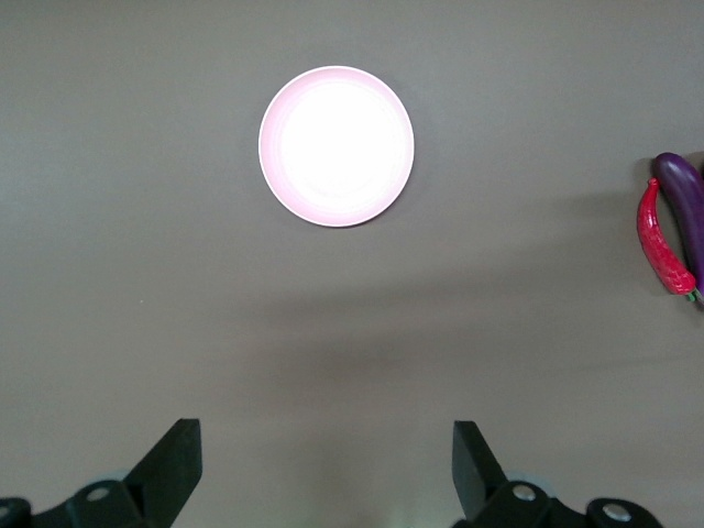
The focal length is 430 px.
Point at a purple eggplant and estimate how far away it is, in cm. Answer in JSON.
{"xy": [680, 180], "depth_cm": 52.5}
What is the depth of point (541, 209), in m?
0.57
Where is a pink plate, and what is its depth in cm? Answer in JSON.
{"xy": [336, 132], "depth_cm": 55.0}
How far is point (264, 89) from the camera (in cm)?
55.2
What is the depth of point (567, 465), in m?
0.62
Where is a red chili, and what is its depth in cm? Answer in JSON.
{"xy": [671, 270], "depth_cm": 54.5}
